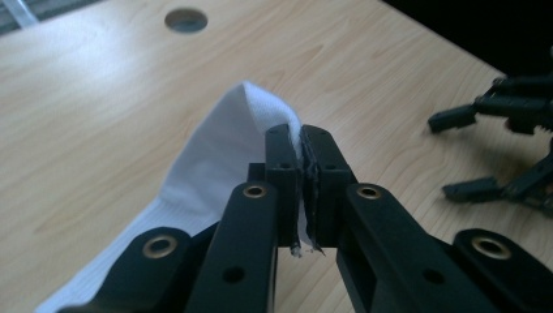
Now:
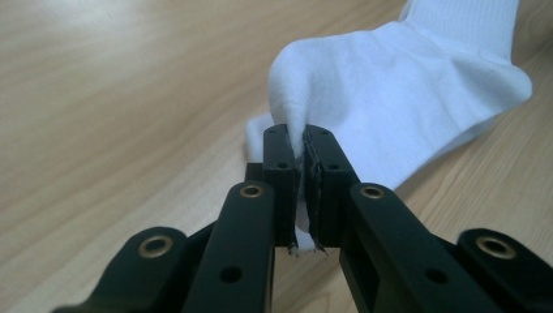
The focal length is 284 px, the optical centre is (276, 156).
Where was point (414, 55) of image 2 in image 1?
out of view
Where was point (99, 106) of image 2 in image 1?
out of view
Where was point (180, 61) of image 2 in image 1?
out of view
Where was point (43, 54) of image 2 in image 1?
out of view
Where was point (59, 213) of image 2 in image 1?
out of view
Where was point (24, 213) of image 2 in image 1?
out of view
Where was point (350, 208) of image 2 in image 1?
on the gripper
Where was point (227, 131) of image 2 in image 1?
out of view
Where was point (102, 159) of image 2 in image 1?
out of view
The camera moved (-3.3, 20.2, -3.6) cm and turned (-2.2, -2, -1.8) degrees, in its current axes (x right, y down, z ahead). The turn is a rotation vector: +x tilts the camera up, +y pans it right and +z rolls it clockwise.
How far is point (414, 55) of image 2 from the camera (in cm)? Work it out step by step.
Match in image 1: out of view, so can't triangulate
Estimated depth ≈ 17.1 cm
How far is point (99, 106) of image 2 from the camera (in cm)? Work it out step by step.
Match in image 1: out of view, so can't triangulate
Estimated depth ≈ 17.5 cm
